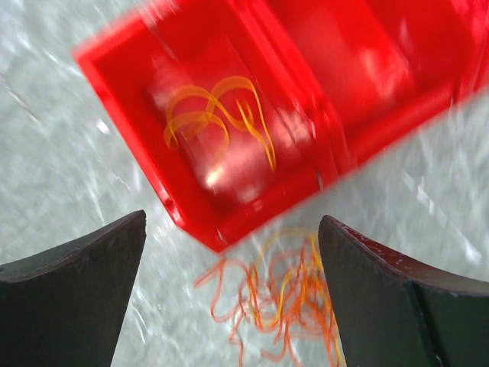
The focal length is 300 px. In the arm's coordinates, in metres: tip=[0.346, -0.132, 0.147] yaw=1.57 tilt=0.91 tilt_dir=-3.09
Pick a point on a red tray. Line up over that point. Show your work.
Red tray: at (347, 74)
Spot straight below the gripper: (244, 210)
Offset right in the picture ≈ 0.090 m
Offset up in the picture ≈ 0.123 m
Picture right, in the arm's axes = (cos(yaw), sin(yaw)) = (cos(1.57), sin(1.57)) = (0.001, 1.000)
Picture up, in the arm's axes = (-sin(yaw), cos(yaw)) = (-1.000, 0.001)
Move = offset right × picture right + offset up × picture up = 0.090 × (0.001, 1.000) + 0.123 × (-1.000, 0.001) = (-0.123, 0.090) m
Goal = tip + move = (0.346, -0.132) + (-0.123, 0.090) = (0.223, -0.042) m
Distance to move = √((-0.123)² + 0.090²) = 0.152 m
Lined up already (within 0.02 m)? 0.152 ≥ 0.02, so no
